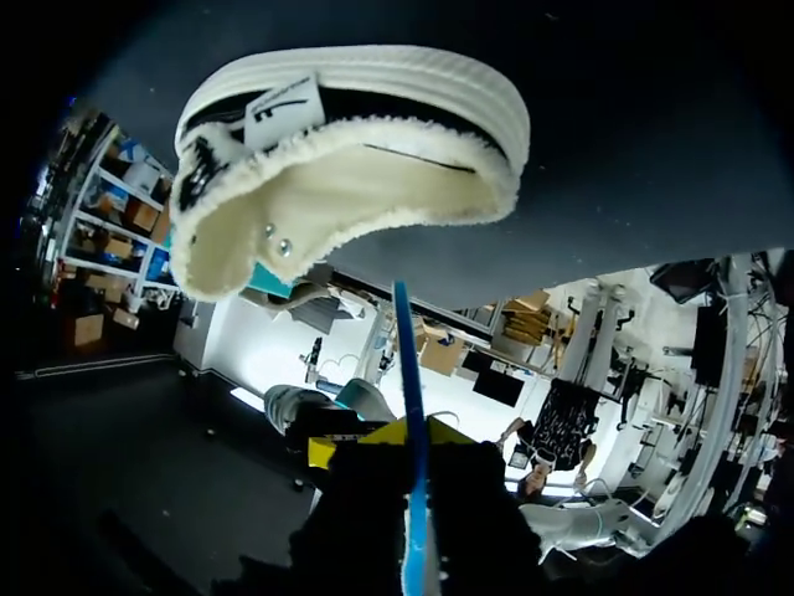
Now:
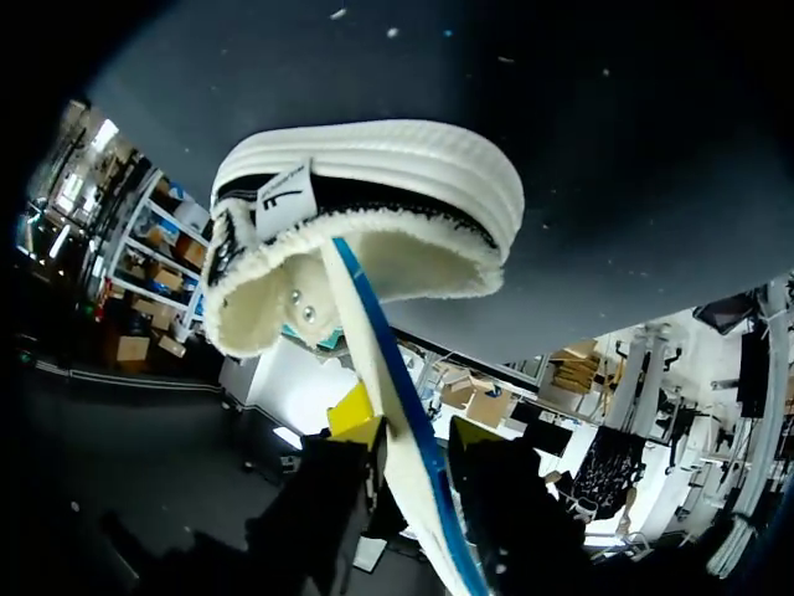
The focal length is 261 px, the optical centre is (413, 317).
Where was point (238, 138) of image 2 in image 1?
[217, 65]
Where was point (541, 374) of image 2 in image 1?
[494, 323]
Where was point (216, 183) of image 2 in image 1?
[185, 113]
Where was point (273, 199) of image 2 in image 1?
[268, 110]
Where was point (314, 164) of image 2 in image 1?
[320, 77]
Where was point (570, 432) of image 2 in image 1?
[521, 382]
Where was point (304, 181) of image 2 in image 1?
[309, 91]
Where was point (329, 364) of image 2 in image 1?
[280, 318]
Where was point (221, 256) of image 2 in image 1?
[194, 181]
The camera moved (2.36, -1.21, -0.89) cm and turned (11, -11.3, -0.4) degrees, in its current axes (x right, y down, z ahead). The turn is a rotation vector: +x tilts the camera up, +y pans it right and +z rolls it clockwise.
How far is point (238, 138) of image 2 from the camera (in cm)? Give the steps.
In image 1: (217, 65)
Lens distortion: too large to triangulate
Depth by eye ≈ 12.5 cm
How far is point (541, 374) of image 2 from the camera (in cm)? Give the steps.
In image 1: (494, 323)
Lens distortion: too large to triangulate
Depth by eye ≈ 128.6 cm
